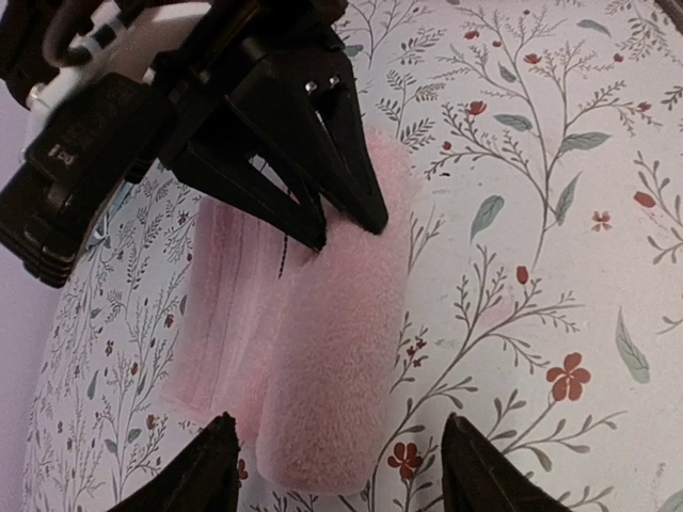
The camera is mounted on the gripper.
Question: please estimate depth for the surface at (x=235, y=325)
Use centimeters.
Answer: 19.1

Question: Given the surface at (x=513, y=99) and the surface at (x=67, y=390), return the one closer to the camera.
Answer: surface at (x=513, y=99)

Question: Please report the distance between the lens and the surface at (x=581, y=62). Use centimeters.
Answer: 16.6

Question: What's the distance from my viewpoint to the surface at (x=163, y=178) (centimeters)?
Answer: 36.5

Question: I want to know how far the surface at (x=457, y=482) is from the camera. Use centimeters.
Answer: 7.8

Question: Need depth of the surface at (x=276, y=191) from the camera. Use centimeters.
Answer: 14.7

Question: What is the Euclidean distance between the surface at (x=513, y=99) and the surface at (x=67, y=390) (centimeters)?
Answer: 48.3

